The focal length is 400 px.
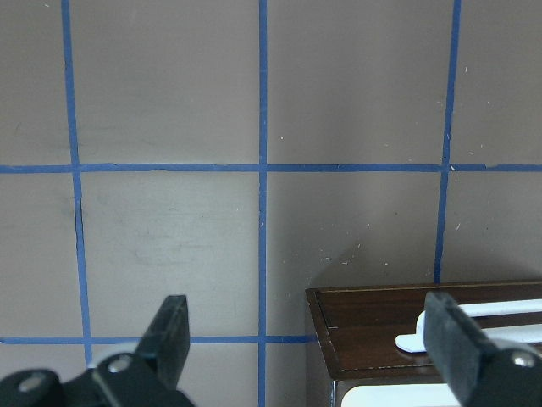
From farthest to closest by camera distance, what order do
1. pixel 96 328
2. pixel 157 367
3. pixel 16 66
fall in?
1. pixel 96 328
2. pixel 16 66
3. pixel 157 367

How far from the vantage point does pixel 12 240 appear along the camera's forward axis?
515 millimetres

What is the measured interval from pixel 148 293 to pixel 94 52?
0.315m

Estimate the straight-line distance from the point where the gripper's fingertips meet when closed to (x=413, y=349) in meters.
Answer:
0.258

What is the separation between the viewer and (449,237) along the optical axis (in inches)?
21.04

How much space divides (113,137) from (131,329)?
25.7cm

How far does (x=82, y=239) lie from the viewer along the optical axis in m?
0.519

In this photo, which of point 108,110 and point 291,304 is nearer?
point 108,110

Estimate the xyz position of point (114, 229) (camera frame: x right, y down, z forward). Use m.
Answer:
(-0.213, 0.035, 0.518)

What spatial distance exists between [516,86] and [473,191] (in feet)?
0.469

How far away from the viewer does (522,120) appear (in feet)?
1.690

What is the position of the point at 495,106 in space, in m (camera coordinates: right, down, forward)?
(0.283, -0.125, 0.511)

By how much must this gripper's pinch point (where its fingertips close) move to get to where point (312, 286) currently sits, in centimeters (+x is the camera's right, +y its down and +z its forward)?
(3.6, 7.5, 37.9)

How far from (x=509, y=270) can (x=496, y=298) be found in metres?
0.065

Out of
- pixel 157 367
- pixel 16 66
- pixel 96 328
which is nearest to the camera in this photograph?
pixel 157 367

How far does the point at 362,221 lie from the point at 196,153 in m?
0.235

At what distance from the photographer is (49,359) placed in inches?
21.27

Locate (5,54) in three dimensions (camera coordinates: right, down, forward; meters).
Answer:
(-0.334, -0.182, 0.483)

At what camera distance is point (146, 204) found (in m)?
0.515

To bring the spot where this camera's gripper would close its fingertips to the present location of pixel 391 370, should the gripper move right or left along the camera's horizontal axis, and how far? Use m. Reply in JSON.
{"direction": "right", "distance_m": 0.088}

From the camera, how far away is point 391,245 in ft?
1.750

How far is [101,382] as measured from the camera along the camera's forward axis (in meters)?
0.092

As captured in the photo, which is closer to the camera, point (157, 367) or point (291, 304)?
point (157, 367)

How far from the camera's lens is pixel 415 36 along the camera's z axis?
19.51 inches

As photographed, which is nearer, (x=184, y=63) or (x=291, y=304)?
(x=184, y=63)

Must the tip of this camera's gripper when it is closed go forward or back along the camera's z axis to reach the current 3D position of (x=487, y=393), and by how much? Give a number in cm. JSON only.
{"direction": "back", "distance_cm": 8.1}

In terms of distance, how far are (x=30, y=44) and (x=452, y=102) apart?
0.532 meters
